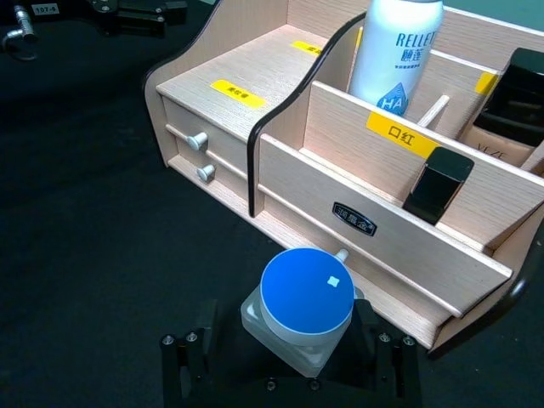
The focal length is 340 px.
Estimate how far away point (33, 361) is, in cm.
21.1
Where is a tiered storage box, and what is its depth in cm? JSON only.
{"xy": [256, 77], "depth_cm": 28.1}
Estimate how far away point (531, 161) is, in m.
0.23
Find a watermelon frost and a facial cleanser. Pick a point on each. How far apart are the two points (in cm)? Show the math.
Watermelon frost: at (303, 305), depth ≈ 18.2 cm
Facial cleanser: at (394, 56), depth ≈ 19.9 cm
Gap across the image ≈ 15.4 cm
Depth gap = 19.9 - 18.2 = 1.7 cm
Total distance = √(gap across the image² + depth gap²) = √(15.4² + 1.7²) = 15.5 cm
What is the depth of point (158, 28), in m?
0.29
